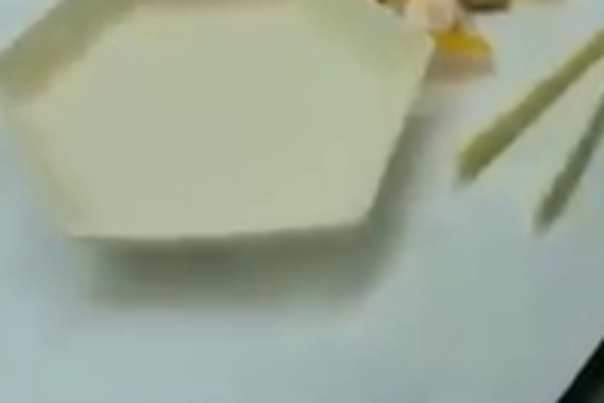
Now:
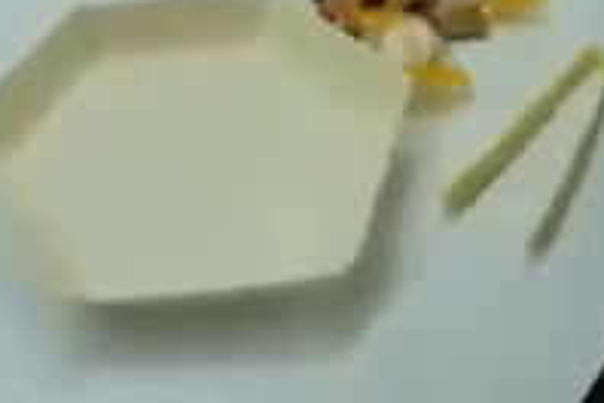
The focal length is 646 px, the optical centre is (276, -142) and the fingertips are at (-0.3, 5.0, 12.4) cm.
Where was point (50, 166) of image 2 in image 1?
[74, 110]
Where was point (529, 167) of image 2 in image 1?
[543, 135]
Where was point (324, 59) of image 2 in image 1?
[348, 21]
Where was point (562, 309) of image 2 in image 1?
[566, 279]
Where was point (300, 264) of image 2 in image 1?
[313, 212]
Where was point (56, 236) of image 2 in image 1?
[76, 177]
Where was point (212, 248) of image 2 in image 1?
[228, 195]
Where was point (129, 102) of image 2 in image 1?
[156, 52]
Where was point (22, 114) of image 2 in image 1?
[51, 59]
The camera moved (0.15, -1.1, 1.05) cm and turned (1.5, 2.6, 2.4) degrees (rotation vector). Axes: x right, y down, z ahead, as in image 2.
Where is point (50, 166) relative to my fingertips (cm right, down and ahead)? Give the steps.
In image 1: (74, 110)
Lens distortion: too large to triangulate
Depth ~ 27.9 cm
Right of the camera ~ -11.2 cm
Down from the camera ~ 15.2 cm
Offset = (right, down, depth) - fingertips = (-11.2, 15.2, 27.9) - (-0.3, 5.0, 12.4) = (-10.9, 10.2, 15.5) cm
Would the fingertips close on that exact spot? no
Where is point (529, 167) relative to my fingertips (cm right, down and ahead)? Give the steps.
In image 1: (543, 135)
Lens distortion: too large to triangulate
Depth ~ 27.4 cm
Right of the camera ~ 12.5 cm
Down from the camera ~ 15.2 cm
Offset = (right, down, depth) - fingertips = (12.5, 15.2, 27.4) - (-0.3, 5.0, 12.4) = (12.8, 10.2, 15.0) cm
Would the fingertips close on that exact spot? no
